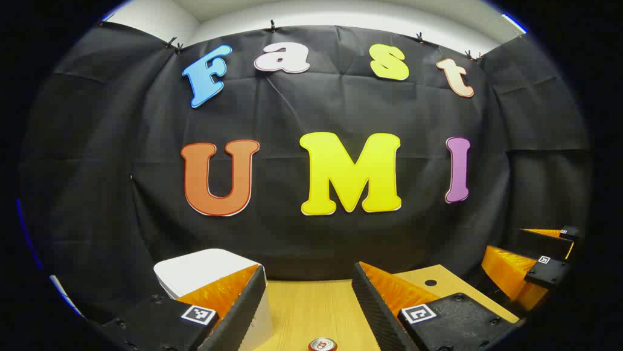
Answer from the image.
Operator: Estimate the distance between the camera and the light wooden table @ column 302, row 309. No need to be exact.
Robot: ~0.47 m
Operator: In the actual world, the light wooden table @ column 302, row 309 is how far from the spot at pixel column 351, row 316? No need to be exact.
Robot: ~0.16 m
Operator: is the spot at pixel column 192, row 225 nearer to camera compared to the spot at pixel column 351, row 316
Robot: no
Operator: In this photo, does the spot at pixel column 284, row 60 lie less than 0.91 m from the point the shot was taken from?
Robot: yes
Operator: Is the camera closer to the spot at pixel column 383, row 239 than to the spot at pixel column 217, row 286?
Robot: no
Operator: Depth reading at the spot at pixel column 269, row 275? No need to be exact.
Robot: ~0.63 m
